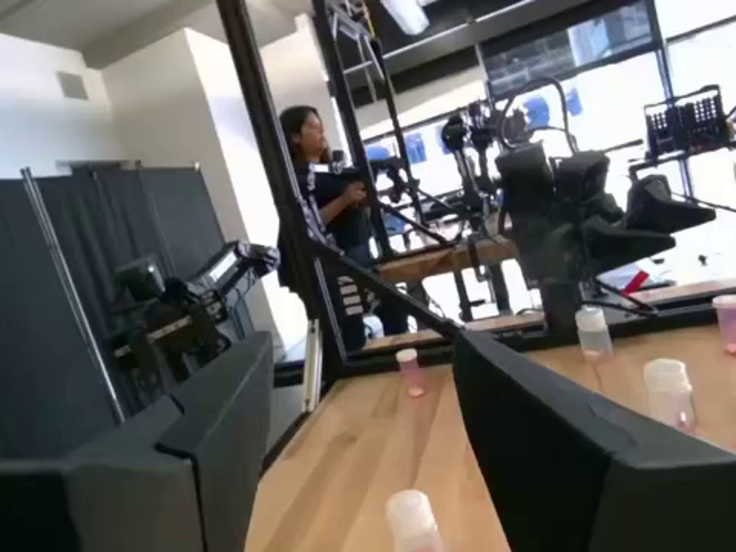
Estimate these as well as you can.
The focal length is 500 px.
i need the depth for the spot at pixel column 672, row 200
1.8 feet
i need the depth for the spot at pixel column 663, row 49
11.7 feet
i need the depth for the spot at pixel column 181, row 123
11.8 feet
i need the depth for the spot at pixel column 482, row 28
12.3 feet
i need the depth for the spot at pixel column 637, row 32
11.7 feet
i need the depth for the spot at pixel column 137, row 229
9.3 feet
